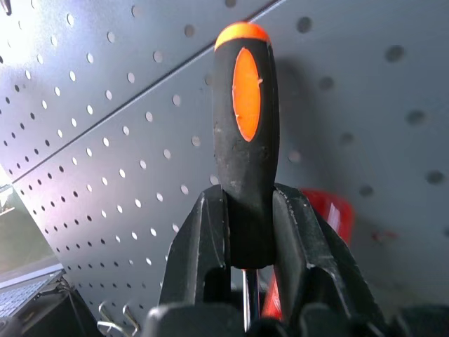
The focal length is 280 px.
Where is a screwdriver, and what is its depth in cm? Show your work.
Pixel: (244, 141)
Endpoints: (219, 176), (274, 175)
Size in pixels = √((274 - 219)² + (176 - 175)²) = 55 px
Actual size ≈ 1.7 cm
Depth = focal length × actual size / size in pixels = 280 × 1.7 / 55 = 8.7 cm
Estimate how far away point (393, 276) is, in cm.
12.3
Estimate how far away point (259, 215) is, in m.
0.09
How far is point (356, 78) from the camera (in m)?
0.10
